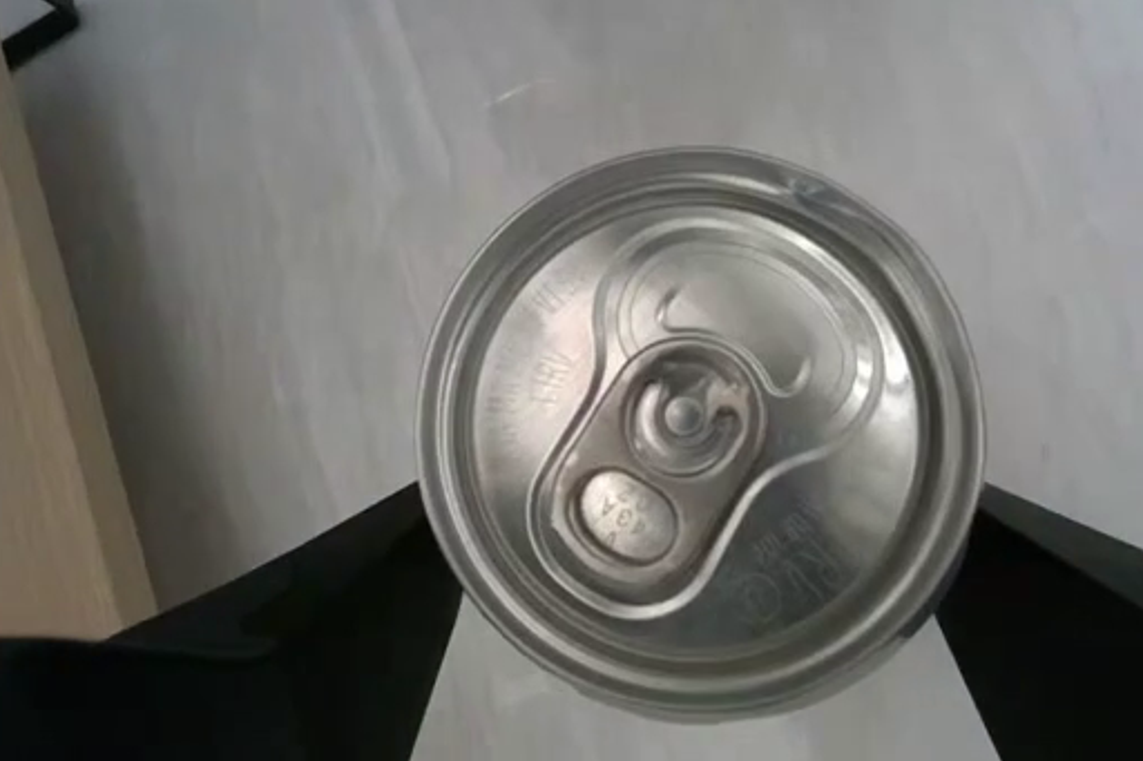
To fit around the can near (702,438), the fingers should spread 6.3 centimetres.
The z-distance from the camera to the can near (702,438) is 8.0 centimetres.
